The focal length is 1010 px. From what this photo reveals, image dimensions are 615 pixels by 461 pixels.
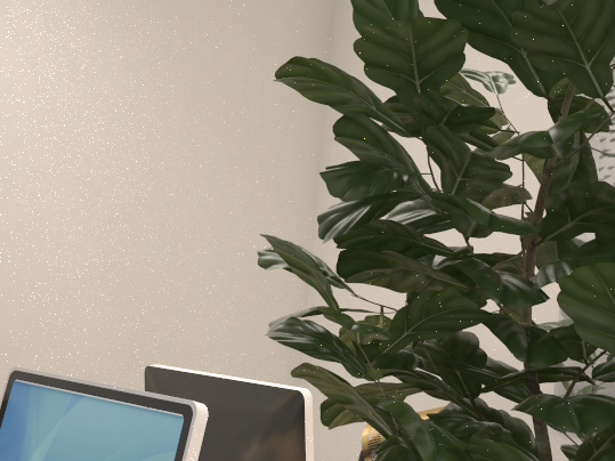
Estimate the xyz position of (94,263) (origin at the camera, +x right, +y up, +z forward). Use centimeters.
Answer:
(-68, -10, 317)

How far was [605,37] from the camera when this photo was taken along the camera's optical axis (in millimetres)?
744

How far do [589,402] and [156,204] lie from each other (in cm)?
274

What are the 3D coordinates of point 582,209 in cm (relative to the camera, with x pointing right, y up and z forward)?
(20, 2, 77)

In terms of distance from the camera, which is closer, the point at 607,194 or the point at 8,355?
the point at 607,194

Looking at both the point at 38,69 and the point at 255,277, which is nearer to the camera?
the point at 38,69

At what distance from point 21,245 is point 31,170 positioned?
23 centimetres

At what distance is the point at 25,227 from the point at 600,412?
2.52m

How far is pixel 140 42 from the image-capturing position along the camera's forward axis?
331 centimetres

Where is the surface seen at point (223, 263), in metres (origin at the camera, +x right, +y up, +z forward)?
(-0.30, -0.12, 3.59)

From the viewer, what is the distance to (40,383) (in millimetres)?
1631

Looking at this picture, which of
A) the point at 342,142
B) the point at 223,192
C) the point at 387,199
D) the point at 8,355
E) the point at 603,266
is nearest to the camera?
the point at 603,266

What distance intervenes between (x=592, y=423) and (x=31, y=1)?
2648 mm

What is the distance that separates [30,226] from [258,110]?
1.06 meters

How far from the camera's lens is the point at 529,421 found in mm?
3232

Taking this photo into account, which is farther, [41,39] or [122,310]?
[122,310]

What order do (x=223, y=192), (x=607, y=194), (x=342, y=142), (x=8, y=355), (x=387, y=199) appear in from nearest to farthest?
1. (x=607, y=194)
2. (x=387, y=199)
3. (x=342, y=142)
4. (x=8, y=355)
5. (x=223, y=192)

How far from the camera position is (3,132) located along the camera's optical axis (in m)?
2.92

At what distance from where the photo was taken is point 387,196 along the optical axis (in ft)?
2.65

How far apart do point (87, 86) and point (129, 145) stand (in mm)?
246

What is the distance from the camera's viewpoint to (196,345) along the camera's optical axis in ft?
11.5

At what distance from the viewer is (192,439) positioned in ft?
4.50

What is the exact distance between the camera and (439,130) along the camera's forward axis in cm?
73
